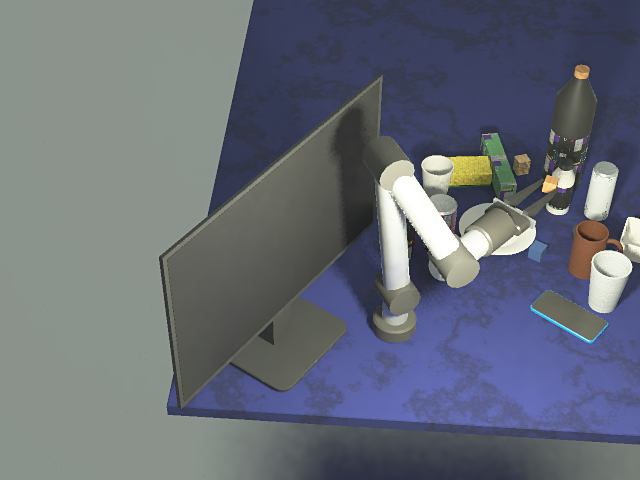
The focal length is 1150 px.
### Which object lies further away from the lens, pixel (292, 333) or the block at (521, 164)?
block at (521, 164)

### What's the camera's distance to the sponge at (471, 172) in m?
2.60

### Depth check: which is nearer the camera, pixel (182, 390) or the cube at (537, 251)?
pixel (182, 390)

### Let me check the distance from the cube at (537, 251) to the block at (521, 164). (Unit: m)
0.28

### Is the camera more than 3 meters away from the can at (600, 191)?
no

